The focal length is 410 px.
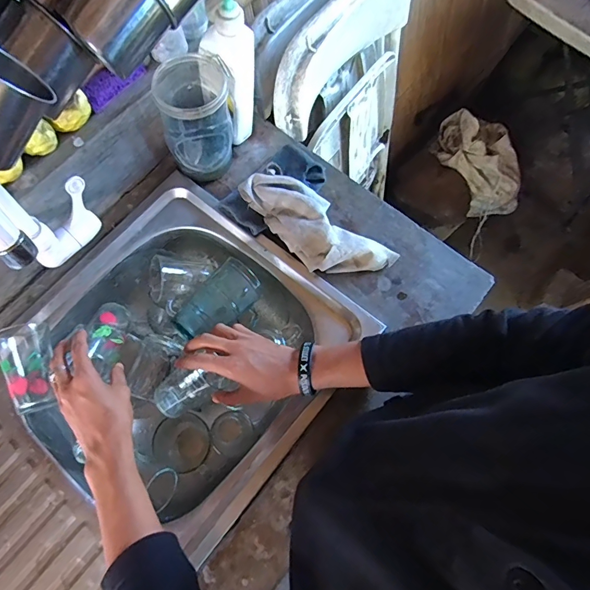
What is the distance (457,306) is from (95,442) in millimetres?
498

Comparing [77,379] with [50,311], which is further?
[50,311]

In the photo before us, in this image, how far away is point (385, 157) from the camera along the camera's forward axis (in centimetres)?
116.0

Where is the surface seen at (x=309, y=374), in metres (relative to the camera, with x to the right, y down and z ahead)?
(0.015, 0.093, 0.479)

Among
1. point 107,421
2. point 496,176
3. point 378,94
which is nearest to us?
point 107,421

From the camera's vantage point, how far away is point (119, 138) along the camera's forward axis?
56.9cm

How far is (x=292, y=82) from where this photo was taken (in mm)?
646

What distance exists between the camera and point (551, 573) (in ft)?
0.525

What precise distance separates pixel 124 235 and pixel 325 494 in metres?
0.465

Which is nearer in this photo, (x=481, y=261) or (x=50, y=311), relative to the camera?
(x=50, y=311)

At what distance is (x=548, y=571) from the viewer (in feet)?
0.528

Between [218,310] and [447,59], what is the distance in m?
1.476

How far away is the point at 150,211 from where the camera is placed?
614mm

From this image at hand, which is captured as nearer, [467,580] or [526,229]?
[467,580]

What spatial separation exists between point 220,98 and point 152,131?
0.414ft

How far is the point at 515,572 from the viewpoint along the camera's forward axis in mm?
167

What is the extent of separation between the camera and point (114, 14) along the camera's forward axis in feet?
0.932

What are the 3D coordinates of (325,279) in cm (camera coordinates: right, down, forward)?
(4.1, -2.2, 58.9)

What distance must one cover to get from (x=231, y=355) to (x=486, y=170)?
1.329 m

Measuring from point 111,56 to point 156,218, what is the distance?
330 millimetres

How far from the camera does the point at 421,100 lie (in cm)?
137.0

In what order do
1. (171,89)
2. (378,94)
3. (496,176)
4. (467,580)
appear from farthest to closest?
1. (496,176)
2. (378,94)
3. (171,89)
4. (467,580)

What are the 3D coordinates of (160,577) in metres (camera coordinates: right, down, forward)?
(-0.117, 0.244, 0.342)
